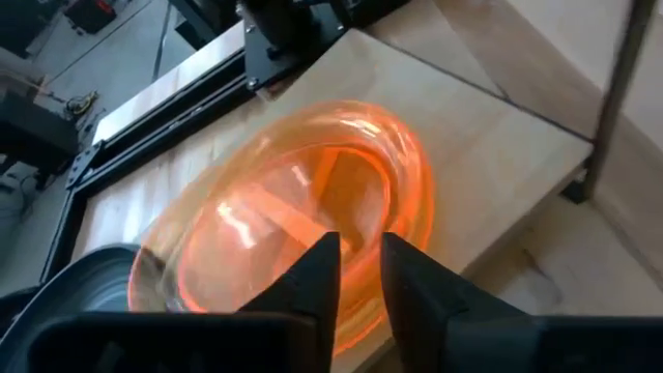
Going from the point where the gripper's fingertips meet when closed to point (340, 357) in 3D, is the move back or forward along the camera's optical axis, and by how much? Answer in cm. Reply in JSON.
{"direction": "forward", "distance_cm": 4.3}

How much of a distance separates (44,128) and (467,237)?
371.5 centimetres

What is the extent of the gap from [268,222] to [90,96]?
4.11 metres

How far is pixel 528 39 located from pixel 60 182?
3.64 m

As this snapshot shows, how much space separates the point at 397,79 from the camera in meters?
0.21

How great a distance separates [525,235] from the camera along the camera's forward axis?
0.582ft

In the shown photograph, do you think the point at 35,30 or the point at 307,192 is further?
the point at 35,30

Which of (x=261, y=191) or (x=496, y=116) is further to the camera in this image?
(x=261, y=191)

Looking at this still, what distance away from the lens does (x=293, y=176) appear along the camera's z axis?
0.20 m

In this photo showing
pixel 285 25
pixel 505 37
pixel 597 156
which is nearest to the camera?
pixel 597 156

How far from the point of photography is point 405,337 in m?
0.08

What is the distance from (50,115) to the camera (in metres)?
3.02

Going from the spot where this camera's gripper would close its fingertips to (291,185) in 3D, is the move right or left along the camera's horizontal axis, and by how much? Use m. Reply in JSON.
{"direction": "left", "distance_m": 0.034}

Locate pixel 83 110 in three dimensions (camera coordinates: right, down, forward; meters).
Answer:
(-2.520, -0.794, 3.341)

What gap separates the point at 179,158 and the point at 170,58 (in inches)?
118.03

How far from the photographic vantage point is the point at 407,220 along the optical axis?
0.496 feet

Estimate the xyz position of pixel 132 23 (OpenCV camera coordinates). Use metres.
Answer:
(-2.378, -1.957, 3.914)

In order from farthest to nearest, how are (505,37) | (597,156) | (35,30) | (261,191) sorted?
(35,30) > (505,37) > (261,191) > (597,156)

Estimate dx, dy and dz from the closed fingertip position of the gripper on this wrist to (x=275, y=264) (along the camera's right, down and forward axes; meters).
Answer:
(-0.040, 0.020, 0.063)

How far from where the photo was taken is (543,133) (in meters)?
0.15

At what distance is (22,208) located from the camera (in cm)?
298.8

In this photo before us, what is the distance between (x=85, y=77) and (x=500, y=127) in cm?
492.6

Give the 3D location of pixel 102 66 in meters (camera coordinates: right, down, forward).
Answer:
(-2.603, -1.376, 3.728)

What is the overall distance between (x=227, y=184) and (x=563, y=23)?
0.814ft

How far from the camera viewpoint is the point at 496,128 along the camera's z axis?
0.544 feet

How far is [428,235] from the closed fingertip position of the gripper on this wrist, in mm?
58
